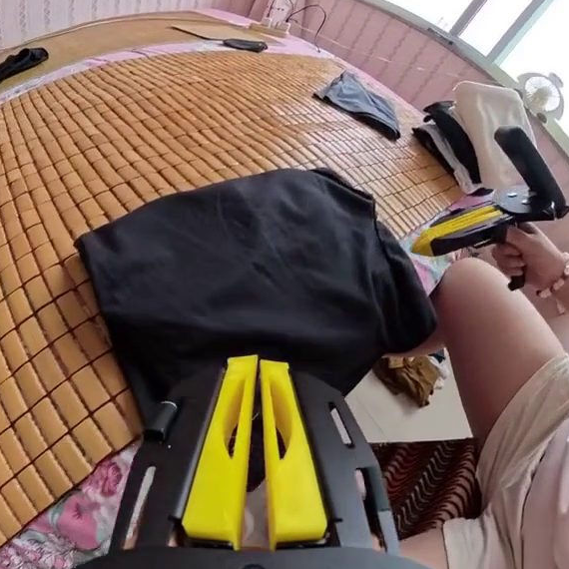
1. Which object lies further away from the lens, the surface at <81, 518> or the surface at <231, 180>?
the surface at <231, 180>
2. Find the depth of the surface at <386, 294>.
approximately 41.1 cm
3. I'd like the distance from the camera to the surface at <247, 215>.
approximately 38.0 cm
4. Does the surface at <314, 138> lie beyond 40 cm of the camera?
yep
5. From this vantage point, how far off is the surface at <290, 109>?
approximately 67.1 cm
6. Work out how far the surface at <354, 300> is from the surface at <386, 294>.
approximately 6.7 cm
7. Need depth of the surface at <354, 300> from the camera.
approximately 37.8 cm
